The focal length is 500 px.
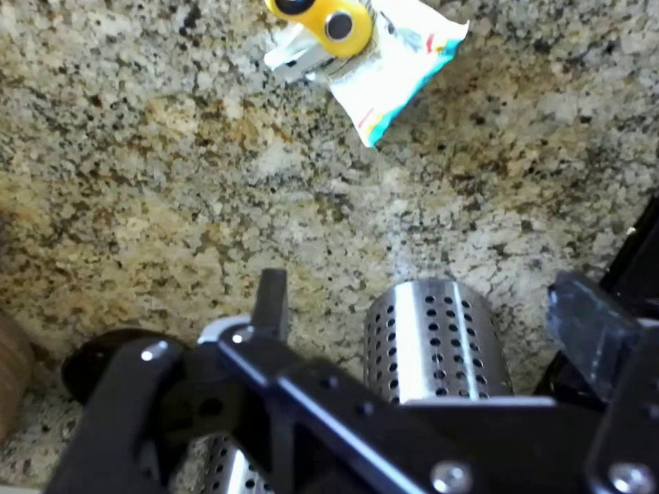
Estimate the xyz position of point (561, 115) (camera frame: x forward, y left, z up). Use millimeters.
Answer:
(340, -156, 89)

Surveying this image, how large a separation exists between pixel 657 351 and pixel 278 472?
0.281 feet

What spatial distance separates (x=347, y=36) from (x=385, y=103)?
47 mm

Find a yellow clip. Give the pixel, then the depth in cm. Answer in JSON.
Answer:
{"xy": [342, 27], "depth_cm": 30.3}

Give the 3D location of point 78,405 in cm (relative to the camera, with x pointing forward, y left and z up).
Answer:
(59.1, 29.5, -18.6)

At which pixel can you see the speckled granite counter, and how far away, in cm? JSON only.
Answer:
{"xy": [160, 178], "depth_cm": 39.2}

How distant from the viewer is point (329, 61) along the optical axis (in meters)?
0.32

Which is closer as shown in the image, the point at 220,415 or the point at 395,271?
the point at 220,415

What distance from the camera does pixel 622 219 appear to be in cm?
39.1

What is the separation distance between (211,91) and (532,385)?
17.00 inches

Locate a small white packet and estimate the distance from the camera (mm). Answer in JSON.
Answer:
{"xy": [401, 62], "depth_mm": 300}

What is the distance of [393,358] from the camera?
38.9 cm

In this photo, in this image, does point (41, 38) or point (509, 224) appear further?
point (509, 224)

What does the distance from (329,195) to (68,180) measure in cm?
20.8

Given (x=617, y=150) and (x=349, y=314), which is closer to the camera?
(x=617, y=150)

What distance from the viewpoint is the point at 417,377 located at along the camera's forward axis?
0.36m

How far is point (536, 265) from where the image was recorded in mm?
427

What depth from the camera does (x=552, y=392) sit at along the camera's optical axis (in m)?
0.52

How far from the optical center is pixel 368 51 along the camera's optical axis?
1.030 feet

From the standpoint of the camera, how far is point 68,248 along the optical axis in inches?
17.52
